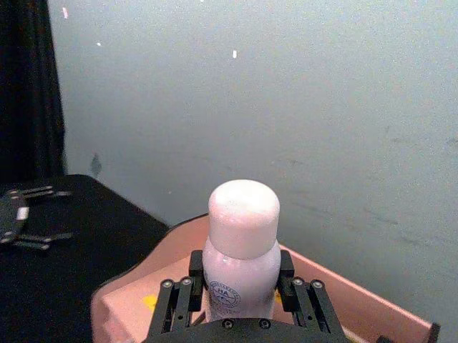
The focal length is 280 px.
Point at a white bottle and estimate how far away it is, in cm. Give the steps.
Location: (240, 257)
Edge pixels: (203, 251), (279, 249)
Apparent size = √((279 − 203)² + (251 − 249)²) = 76 px
True size ≈ 3.8 cm
Distance from the camera = focal length × true size ÷ apparent size = 280 × 3.8 ÷ 76 = 14.0 cm
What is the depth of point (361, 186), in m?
0.350
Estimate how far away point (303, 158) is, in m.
0.394
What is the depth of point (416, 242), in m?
0.322
